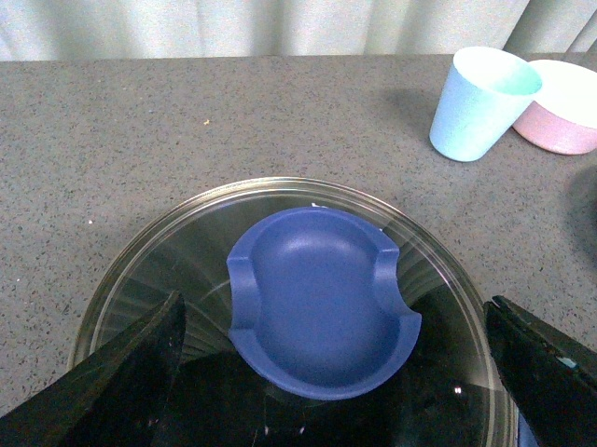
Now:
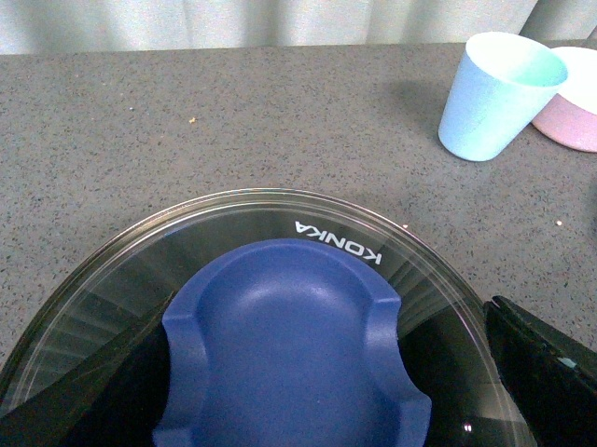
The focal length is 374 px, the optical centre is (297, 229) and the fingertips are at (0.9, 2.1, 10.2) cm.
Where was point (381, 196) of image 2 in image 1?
[378, 191]
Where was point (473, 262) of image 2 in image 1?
[460, 249]
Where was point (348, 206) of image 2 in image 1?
[353, 192]
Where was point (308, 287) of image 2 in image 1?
[328, 241]
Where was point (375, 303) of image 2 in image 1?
[380, 252]
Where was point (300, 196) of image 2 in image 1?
[311, 186]
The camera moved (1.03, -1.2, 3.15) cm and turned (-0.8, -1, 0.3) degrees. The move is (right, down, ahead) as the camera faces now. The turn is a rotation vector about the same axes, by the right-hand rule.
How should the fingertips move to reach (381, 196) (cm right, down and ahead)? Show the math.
Match in image 1: (378, 191)
Lens distortion: small
With the camera's turn undone = (378, 191) rotated by (0.8, 1, -0.3) degrees = (385, 185)
Parallax in y = 185 - 196 = -11 px
Pixels from centre = 185 - 229 = -44 px
Depth = (focal length × move down - pixels from centre × move ahead) / parallax = (374 × (-1.2) - (-44) × 3.15) / (-11) = (-448.8 - (-138.6)) / (-11) = -310.2 / (-11) = 28.2 cm
Right of the camera = (x - centre x) × depth / focal length = (381 - 297) × 28.2 / 374 = 6.3 cm
Down from the camera = (y - centre y) × depth / focal length = (196 - 229) × 28.2 / 374 = -2.5 cm
Offset = (right, down, depth) - fingertips = (6.3, -2.5, 28.2) - (0.9, 2.1, 10.2) = (5.4, -4.6, 18.0) cm
Would closing now pinch that exact spot? no
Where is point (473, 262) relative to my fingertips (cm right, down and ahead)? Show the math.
Match in image 1: (460, 249)
Lens distortion: small
With the camera's turn undone = (460, 249) rotated by (0.8, 1, -0.3) degrees = (468, 243)
Parallax in y = 243 - 262 = -19 px
Pixels from centre = 243 - 229 = 14 px
Depth = (focal length × move down - pixels from centre × move ahead) / parallax = (374 × (-1.2) - 14 × 3.15) / (-19) = (-448.8 - 44.1) / (-19) = -492.9 / (-19) = 25.9 cm
Right of the camera = (x - centre x) × depth / focal length = (473 - 297) × 25.9 / 374 = 12.2 cm
Down from the camera = (y - centre y) × depth / focal length = (262 - 229) × 25.9 / 374 = 2.3 cm
Offset = (right, down, depth) - fingertips = (12.2, 2.3, 25.9) - (0.9, 2.1, 10.2) = (11.3, 0.2, 15.7) cm
Would closing now pinch that exact spot? no
